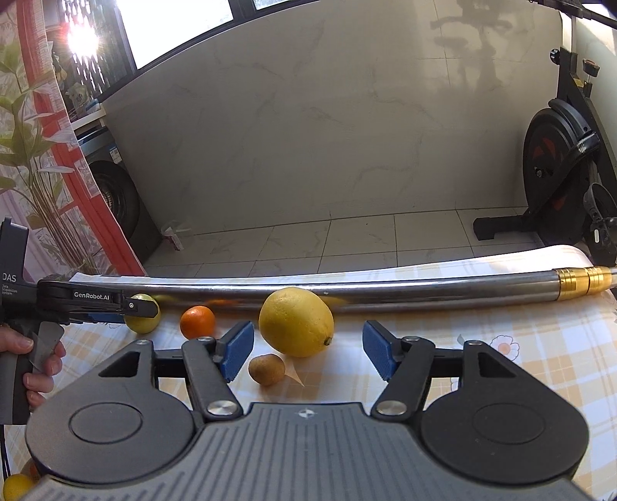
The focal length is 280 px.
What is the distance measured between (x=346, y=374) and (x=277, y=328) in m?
0.062

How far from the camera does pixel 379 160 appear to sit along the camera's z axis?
1.069 m

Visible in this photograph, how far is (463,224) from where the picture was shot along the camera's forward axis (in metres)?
1.045

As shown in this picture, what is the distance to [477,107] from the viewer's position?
0.838 m

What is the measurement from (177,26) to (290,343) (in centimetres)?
149.8

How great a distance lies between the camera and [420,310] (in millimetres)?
223

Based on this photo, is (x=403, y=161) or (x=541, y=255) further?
(x=403, y=161)

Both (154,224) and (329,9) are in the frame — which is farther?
(154,224)

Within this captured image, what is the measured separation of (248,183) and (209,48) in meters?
0.634

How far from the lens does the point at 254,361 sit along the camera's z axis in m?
0.204

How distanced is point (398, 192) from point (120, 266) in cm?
110.7

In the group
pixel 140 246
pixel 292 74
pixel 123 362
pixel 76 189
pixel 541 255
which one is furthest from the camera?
pixel 140 246

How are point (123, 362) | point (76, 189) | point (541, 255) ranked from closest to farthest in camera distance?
point (123, 362)
point (541, 255)
point (76, 189)

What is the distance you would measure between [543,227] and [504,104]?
1.597 ft

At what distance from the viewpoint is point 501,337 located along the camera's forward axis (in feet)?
0.588

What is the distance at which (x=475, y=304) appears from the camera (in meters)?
0.206

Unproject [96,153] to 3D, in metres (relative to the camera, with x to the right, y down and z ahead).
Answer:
(-1.068, -0.515, 1.116)

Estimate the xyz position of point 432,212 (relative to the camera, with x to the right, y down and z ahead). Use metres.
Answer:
(0.539, -0.180, 1.143)

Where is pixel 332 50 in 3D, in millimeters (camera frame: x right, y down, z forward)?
(92, -731, 840)

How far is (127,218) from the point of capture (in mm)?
1278

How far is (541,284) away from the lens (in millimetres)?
182

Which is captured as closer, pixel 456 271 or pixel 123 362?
pixel 123 362

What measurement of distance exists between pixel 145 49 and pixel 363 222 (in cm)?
141.9
